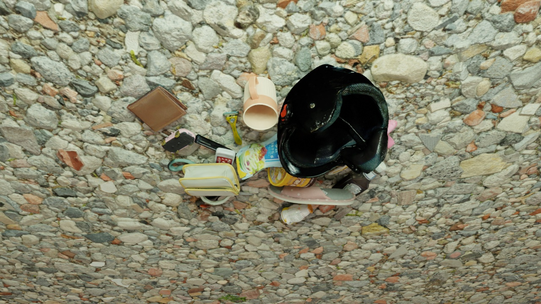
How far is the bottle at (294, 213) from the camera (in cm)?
135.0
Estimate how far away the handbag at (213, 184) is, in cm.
117.1
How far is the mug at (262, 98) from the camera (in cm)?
92.6
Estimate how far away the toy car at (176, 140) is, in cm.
108.1
